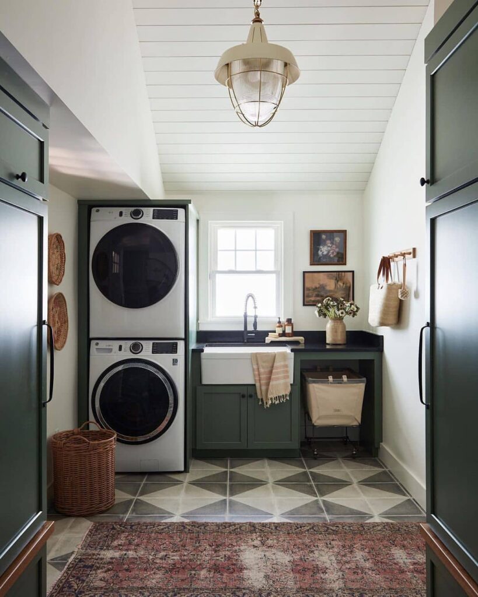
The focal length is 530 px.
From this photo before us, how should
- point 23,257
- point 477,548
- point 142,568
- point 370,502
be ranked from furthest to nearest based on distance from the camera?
point 370,502, point 142,568, point 23,257, point 477,548

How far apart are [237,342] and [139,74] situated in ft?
7.84

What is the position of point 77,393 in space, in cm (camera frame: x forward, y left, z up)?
(401, 123, -72)

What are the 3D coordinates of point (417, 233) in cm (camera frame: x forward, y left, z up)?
(346, -117, 43)

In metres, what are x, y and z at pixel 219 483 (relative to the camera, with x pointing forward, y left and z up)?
(3.81, 0.14, -1.34)

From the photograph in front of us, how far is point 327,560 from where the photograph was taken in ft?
8.89

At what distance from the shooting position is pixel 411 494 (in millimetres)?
3568

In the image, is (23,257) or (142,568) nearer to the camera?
(23,257)

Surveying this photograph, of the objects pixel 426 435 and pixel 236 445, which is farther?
pixel 236 445

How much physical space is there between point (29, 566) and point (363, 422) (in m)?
3.36

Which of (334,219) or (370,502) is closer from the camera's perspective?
(370,502)

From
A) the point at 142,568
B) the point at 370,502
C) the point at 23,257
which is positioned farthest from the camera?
the point at 370,502

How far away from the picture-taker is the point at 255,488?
146 inches

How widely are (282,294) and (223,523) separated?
7.63 feet

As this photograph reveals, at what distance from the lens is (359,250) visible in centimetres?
494

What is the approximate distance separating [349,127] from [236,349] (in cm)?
204

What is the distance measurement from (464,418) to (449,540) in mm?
439

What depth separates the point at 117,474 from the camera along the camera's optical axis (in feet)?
13.1

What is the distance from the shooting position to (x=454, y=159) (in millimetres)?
1645

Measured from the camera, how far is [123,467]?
13.1 ft

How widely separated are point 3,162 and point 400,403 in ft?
10.4

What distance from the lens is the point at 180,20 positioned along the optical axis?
11.1 ft

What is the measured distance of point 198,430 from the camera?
14.1ft
